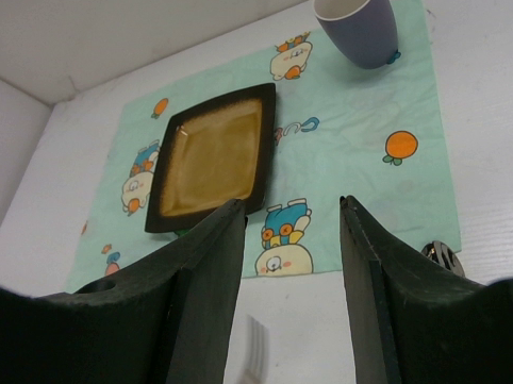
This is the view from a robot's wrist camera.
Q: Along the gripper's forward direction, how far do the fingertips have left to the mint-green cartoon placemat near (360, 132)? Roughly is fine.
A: 10 inches
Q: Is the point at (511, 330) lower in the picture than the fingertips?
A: yes
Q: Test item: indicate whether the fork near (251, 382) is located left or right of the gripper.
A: left
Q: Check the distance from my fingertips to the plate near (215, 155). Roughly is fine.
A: 18 inches
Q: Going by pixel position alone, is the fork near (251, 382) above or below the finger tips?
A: below
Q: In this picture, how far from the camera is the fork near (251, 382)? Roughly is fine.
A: 16 inches
